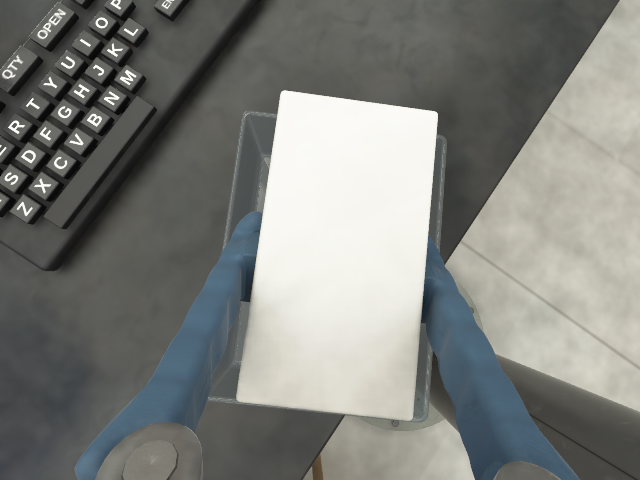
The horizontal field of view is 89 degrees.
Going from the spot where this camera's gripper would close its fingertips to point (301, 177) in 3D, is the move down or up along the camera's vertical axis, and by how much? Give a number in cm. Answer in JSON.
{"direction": "up", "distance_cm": 3.2}

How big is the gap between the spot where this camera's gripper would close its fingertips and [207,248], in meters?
0.166

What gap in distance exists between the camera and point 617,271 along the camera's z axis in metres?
1.145

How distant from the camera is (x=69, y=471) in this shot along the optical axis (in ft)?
0.896

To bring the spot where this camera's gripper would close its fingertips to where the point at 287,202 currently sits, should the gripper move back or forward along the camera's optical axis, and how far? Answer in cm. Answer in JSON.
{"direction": "back", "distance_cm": 4.2}

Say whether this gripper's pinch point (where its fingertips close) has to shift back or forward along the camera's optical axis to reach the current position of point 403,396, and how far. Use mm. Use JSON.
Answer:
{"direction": "back", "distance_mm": 49}

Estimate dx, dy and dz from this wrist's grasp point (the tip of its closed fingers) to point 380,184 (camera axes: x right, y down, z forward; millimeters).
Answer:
(17, -29, -39)

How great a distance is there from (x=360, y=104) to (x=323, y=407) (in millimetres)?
125

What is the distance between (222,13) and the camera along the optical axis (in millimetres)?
307

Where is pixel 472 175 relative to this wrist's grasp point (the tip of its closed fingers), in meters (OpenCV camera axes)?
(0.141, -0.069, 0.142)

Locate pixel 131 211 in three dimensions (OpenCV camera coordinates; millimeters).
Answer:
(-173, -26, 300)

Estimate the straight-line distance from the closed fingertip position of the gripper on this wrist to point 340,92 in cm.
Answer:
21.1

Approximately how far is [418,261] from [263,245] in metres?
0.064

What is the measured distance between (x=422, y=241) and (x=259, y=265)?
6.8cm

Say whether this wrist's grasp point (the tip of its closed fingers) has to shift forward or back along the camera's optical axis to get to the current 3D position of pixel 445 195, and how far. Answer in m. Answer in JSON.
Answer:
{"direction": "forward", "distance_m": 0.138}

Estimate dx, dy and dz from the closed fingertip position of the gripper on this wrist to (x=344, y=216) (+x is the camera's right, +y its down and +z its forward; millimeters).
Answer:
(2, -16, -41)

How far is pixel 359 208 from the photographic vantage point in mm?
136

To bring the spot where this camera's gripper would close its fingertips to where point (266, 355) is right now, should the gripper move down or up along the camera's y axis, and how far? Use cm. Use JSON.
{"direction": "down", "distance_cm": 3.9}

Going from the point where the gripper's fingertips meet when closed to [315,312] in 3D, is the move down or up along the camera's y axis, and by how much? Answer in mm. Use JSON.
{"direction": "down", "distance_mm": 23}

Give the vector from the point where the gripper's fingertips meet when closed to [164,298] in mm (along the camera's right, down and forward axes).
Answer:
(-148, 46, 116)
